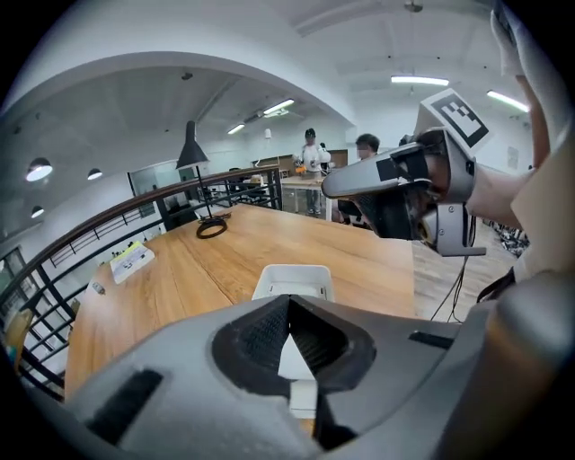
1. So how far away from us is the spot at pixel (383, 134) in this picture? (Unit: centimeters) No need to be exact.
305 centimetres
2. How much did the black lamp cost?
The photo doesn't show the black lamp's price, so I can't tell.
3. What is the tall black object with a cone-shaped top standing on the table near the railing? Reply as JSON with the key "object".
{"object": "desk lamp"}
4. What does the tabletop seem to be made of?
The tabletop seems to be made of wood, or something with a wood-grain finish.
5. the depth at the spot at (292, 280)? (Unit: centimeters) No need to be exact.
27 centimetres
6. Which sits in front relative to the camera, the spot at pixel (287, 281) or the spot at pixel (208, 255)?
the spot at pixel (287, 281)
